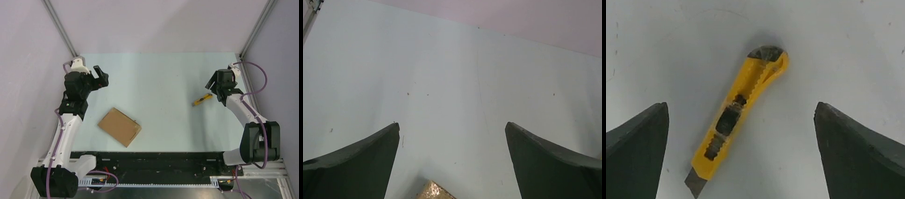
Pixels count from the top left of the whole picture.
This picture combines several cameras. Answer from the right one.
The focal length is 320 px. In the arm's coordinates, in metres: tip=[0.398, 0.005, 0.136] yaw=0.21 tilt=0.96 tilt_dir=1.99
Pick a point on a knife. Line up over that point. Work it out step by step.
Knife: at (738, 115)
Spot straight below the gripper: (782, 101)
Gap right in the image ≈ -0.034 m
Gap up in the image ≈ -0.011 m
Image right, in the arm's axes = (cos(yaw), sin(yaw)) = (cos(0.21), sin(0.21)) = (0.978, 0.208)
Image up, in the arm's axes = (-sin(yaw), cos(yaw)) = (-0.208, 0.978)
Move = gap right * image right + gap up * image up = -0.034 * (0.978, 0.208) + (-0.011) * (-0.208, 0.978) = (-0.031, -0.018) m
Target = tip + move = (0.398, 0.005) + (-0.031, -0.018) = (0.367, -0.013) m
Distance to move = sqrt((-0.031)^2 + (-0.018)^2) = 0.036 m
Already lined up (within 0.02 m)? 0.036 >= 0.02, so no
